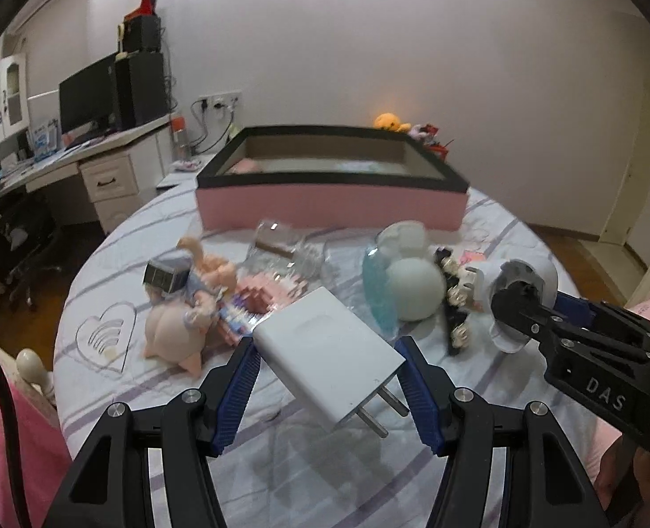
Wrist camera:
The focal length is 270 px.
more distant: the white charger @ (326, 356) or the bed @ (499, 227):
the bed
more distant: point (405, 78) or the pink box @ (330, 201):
point (405, 78)
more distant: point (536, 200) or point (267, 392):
point (536, 200)
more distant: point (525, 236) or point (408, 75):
point (408, 75)
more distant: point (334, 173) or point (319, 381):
point (334, 173)
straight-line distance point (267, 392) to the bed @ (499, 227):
0.307 m
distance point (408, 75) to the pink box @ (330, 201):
1.303 m
